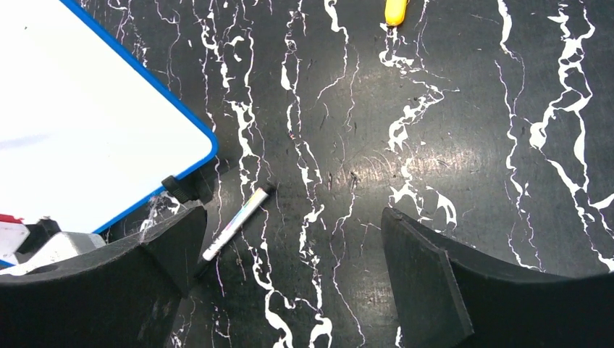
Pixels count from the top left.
the whiteboard at pixel (101,134) lateral offset from jaws: 6.7 inches left
the marker at pixel (263,192) left-right relation to gripper: left
